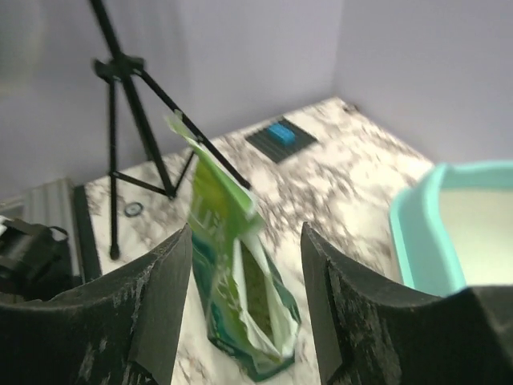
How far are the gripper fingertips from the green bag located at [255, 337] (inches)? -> 5.6 inches
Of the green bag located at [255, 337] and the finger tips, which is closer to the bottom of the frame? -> the green bag located at [255, 337]
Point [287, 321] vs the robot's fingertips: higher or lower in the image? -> lower
